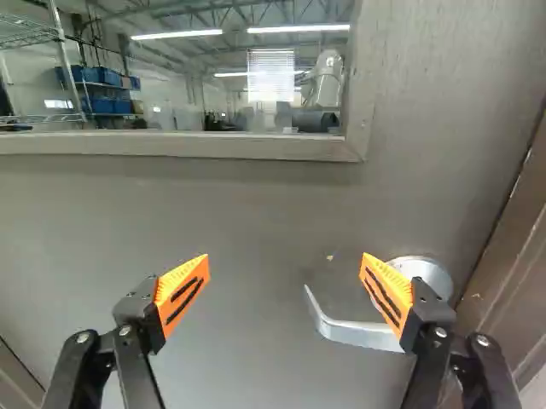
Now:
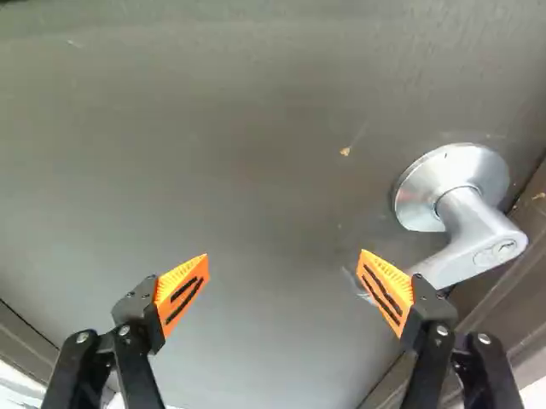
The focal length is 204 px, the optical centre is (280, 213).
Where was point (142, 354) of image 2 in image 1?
on the gripper
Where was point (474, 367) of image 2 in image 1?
on the gripper
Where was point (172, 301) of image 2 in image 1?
on the gripper
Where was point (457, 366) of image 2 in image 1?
on the gripper
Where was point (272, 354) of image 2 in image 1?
out of view
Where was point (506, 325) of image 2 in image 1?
hidden
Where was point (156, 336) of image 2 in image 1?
on the gripper
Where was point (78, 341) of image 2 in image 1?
on the gripper
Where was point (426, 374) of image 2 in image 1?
on the gripper
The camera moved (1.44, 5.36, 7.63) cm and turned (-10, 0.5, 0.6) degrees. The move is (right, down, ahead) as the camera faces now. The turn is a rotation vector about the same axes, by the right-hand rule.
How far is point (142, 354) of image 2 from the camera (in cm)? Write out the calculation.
Same point in image 1: it moves with the camera, so can't triangulate
Estimated depth ≈ 9.3 cm
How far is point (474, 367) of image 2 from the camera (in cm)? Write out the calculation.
Same point in image 1: it moves with the camera, so can't triangulate
Estimated depth ≈ 9.6 cm
